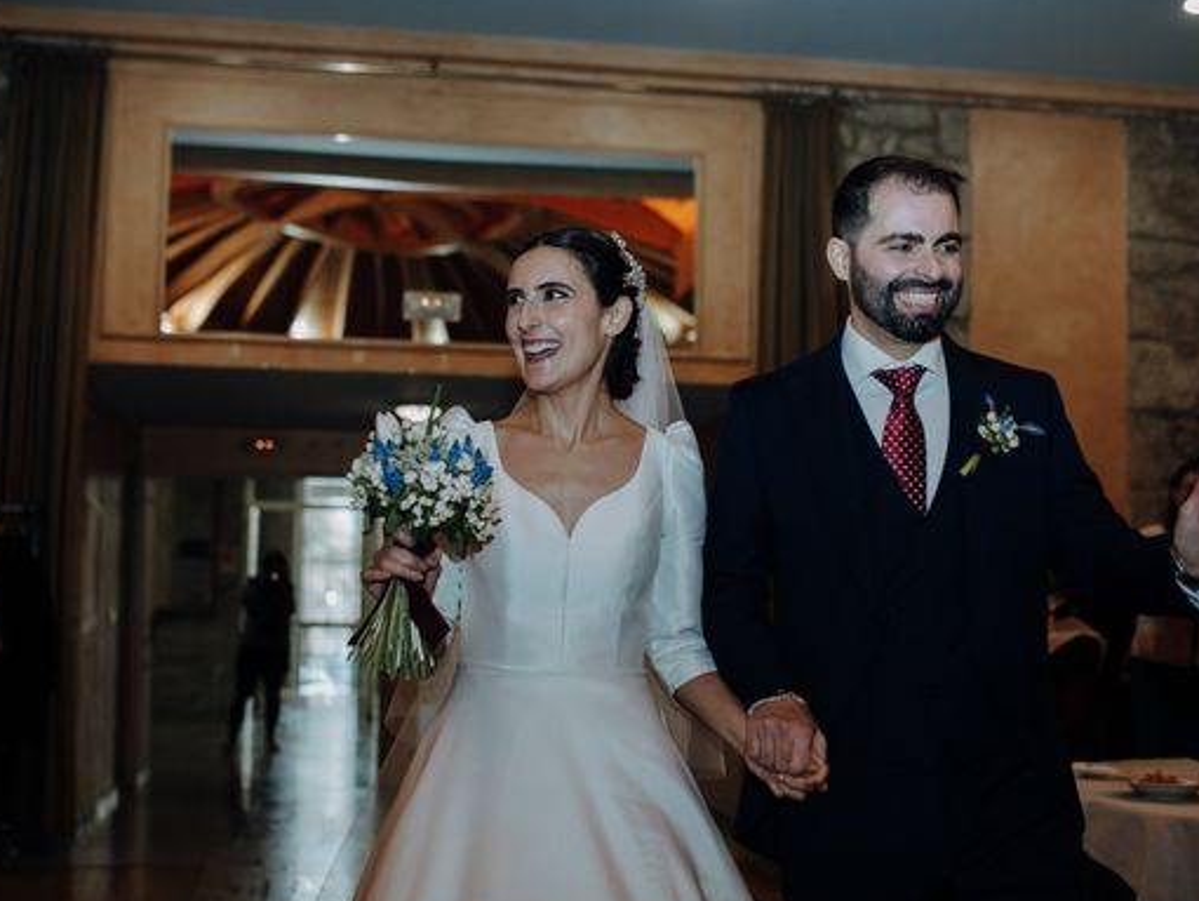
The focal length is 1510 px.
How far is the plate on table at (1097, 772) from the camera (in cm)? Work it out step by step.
Edge pixels: (1074, 773), (1130, 777)
True size: about 14.8 cm
Size in the image = sqrt((1130 - 1074)^2 + (777 - 773)^2) = 56 px
Distance = focal length * true size / size in the image = 1510 * 14.8 / 56 = 399.1 cm
